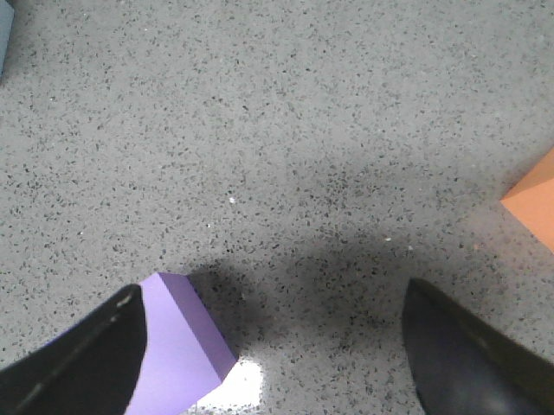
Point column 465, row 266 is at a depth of 25.8 cm.
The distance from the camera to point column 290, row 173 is 27.1 cm.
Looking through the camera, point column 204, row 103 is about 28.3 cm away.
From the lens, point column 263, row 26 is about 29.4 cm away.
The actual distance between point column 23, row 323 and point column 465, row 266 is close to 26.4 cm.
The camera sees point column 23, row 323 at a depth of 25.4 cm.
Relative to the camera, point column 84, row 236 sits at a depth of 26.4 cm.
